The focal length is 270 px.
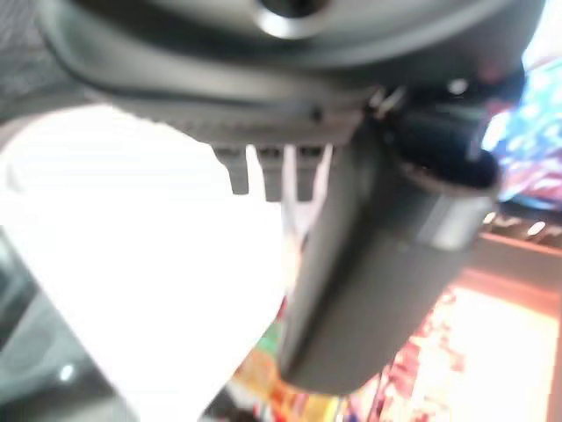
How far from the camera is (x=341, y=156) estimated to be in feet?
0.21

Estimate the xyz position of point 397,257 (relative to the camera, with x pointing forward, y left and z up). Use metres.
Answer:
(0.054, -0.021, -0.007)

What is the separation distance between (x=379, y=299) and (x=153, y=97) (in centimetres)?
6.5

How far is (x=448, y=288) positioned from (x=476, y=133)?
0.112ft

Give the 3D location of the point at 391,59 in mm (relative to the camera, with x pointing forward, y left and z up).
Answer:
(45, -17, 28)

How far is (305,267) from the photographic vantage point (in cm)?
7.7

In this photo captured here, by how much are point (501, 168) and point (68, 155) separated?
231mm

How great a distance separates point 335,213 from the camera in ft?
0.20

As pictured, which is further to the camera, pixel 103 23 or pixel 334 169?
pixel 334 169

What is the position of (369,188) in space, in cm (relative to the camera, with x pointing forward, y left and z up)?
(5.1, -1.5, 0.7)

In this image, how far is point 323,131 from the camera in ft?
0.22

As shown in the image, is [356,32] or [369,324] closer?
[356,32]

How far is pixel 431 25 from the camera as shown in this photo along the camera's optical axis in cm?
4.1

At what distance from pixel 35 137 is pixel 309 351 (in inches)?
6.94

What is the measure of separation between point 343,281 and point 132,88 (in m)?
0.06

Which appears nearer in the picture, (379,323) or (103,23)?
(103,23)

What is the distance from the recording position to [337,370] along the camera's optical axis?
0.08 metres

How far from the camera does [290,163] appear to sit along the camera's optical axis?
0.17m

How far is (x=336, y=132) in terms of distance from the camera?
0.07 meters

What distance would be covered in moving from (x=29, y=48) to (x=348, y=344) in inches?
9.95

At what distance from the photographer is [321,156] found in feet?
0.41
